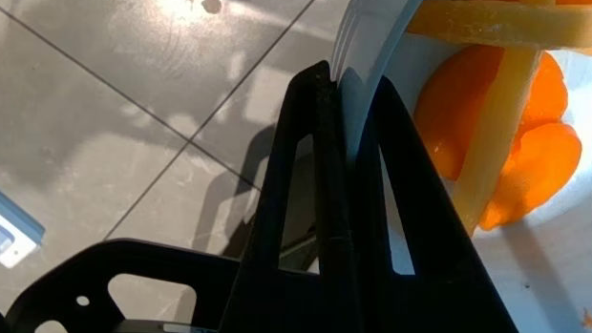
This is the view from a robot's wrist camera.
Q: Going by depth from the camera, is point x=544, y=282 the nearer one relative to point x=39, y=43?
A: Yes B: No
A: A
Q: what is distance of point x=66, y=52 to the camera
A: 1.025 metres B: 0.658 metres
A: B
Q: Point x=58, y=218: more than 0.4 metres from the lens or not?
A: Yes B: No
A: A
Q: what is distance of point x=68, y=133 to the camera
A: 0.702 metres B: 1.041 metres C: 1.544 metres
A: A
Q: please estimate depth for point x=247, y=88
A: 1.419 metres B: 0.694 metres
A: B
